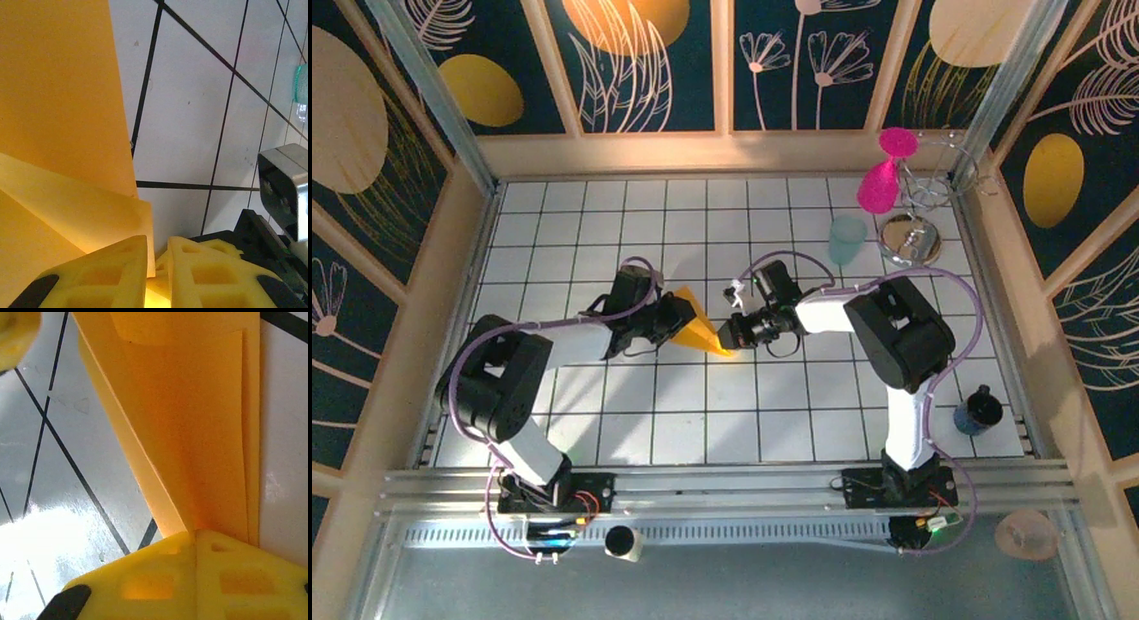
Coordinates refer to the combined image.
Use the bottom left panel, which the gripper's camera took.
How far are the tips of the gripper jaws from the layers at [172, 343]?
~58 mm
